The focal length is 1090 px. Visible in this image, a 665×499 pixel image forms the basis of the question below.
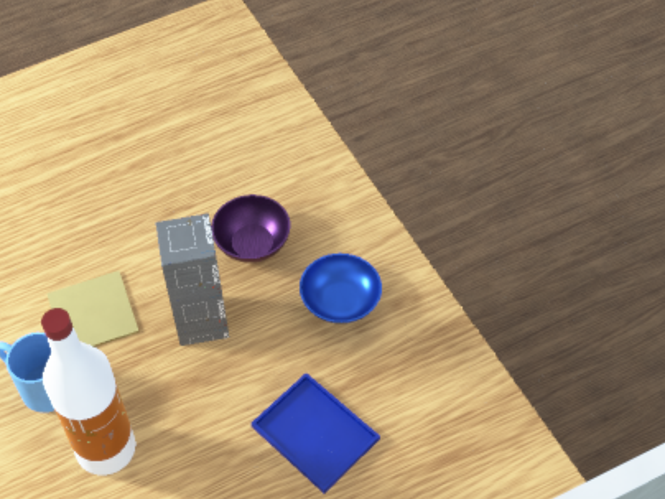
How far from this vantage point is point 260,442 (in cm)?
136.5

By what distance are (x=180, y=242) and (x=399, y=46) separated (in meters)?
1.61

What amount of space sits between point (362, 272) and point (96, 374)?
1.444 feet

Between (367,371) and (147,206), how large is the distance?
41.3 cm

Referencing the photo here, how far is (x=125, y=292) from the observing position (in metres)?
1.49

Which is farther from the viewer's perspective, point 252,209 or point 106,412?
point 252,209

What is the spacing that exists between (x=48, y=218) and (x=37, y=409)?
31.4 centimetres

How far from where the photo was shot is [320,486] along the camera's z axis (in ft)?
4.33

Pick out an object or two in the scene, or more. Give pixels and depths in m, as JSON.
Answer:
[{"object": "mug", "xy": [28, 366], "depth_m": 1.406}, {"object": "tray", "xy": [315, 432], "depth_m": 1.369}, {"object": "tile", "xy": [97, 308], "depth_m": 1.471}, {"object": "bowl", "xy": [339, 289], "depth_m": 1.489}]

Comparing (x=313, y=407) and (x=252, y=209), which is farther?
(x=252, y=209)

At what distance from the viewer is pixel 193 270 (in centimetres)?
131.0

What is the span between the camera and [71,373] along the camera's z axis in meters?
1.17

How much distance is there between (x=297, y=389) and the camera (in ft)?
4.60

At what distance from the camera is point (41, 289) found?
4.910 ft

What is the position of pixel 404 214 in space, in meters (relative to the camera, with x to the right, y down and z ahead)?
(0.159, -0.078, 2.482)

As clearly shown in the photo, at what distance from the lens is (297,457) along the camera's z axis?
1.35 metres

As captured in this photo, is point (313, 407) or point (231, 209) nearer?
point (313, 407)

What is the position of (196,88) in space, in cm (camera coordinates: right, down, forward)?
(-21.5, -25.6, 171.4)
